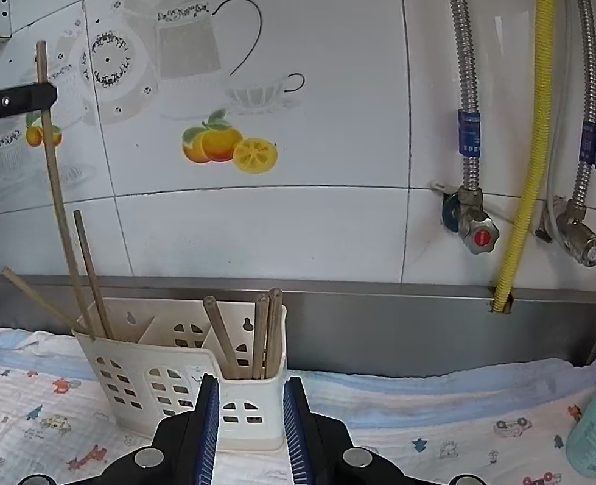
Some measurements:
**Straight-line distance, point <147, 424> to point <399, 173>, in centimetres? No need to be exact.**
Approximately 36 cm.

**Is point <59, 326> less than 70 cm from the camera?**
yes

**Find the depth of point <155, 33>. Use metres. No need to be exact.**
The camera is 0.32 m from point <155, 33>.

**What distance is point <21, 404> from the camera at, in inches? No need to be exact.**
Somewhere near 14 in.

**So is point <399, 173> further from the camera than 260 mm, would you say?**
yes

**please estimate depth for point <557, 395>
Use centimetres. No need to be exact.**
Around 35 cm.

